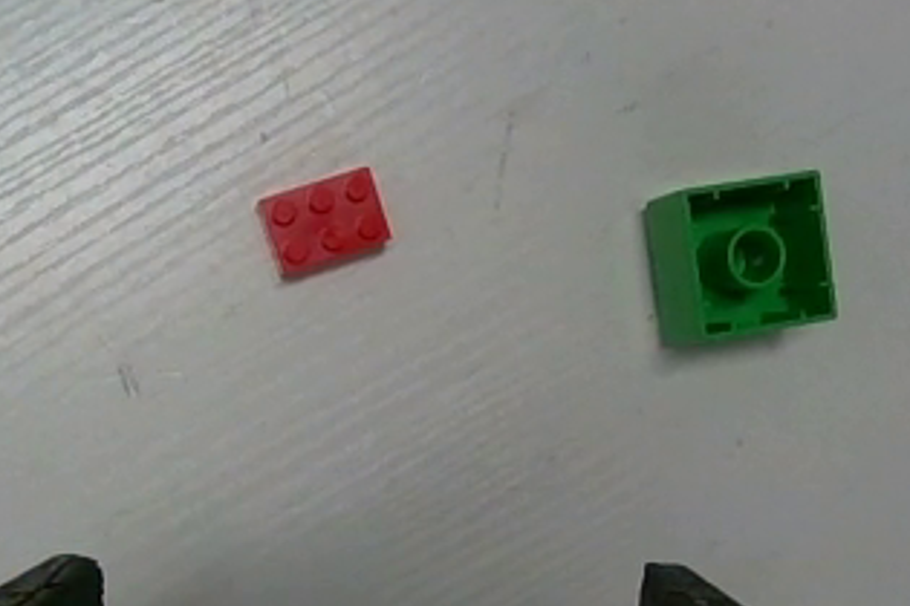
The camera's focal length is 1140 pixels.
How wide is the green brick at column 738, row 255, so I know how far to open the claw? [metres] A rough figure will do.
I'd put it at 0.04 m.

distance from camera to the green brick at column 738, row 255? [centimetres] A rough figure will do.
Somewhere near 25 cm.

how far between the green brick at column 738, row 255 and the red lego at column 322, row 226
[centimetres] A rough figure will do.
Close to 9 cm.

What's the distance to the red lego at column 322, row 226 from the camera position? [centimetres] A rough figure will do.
23 cm.

